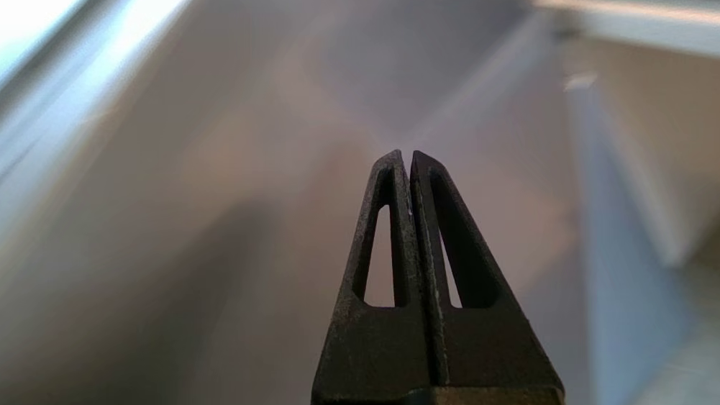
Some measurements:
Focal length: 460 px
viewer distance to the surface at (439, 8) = 41.8cm
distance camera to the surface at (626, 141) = 64.0cm
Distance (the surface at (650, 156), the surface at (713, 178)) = 21.8cm
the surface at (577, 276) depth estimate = 70.6cm
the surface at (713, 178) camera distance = 79.4cm
